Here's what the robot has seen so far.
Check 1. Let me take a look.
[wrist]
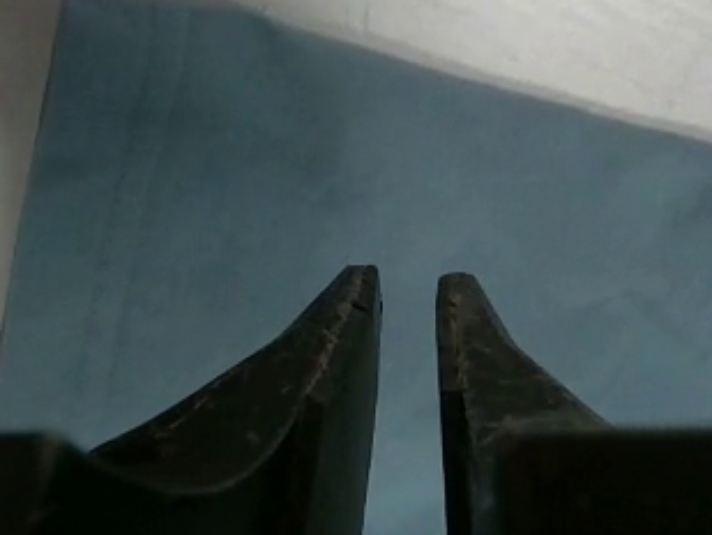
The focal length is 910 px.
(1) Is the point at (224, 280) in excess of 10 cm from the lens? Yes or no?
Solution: Yes.
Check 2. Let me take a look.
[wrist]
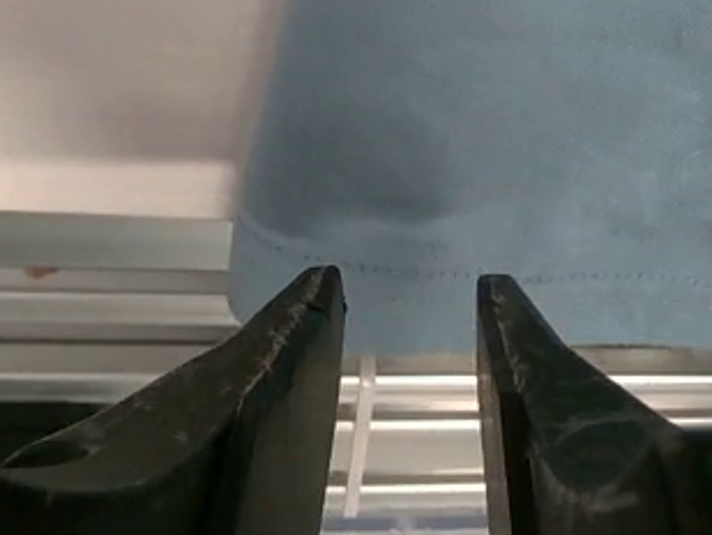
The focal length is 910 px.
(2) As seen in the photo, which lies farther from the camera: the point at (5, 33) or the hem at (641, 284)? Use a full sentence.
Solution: Looking at the point at (5, 33) and the hem at (641, 284), the one further back is the hem at (641, 284).
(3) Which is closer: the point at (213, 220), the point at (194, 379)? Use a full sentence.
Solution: In the depth comparison of the point at (213, 220) and the point at (194, 379), the closer one is the point at (194, 379).
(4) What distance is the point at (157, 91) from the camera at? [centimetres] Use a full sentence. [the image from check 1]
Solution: The photo places the point at (157, 91) at a depth of 18.5 cm.
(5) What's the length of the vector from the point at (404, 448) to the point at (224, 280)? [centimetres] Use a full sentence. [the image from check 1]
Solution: Going straight from the point at (404, 448) to the point at (224, 280) covers 6.3 cm.
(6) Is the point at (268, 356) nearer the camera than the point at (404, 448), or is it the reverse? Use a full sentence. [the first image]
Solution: Of the point at (268, 356) and the point at (404, 448), the camera is closer to the point at (268, 356).
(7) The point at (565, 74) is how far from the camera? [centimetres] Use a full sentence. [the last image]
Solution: As far as I can tell, the point at (565, 74) is 15.0 cm from the camera.
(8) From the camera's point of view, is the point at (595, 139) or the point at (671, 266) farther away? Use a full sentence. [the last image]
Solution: Measured from the camera, the farther of the point at (671, 266) and the point at (595, 139) is the point at (671, 266).
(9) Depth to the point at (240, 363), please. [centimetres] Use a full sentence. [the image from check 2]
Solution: The point at (240, 363) has a depth from the camera of 10.4 cm.
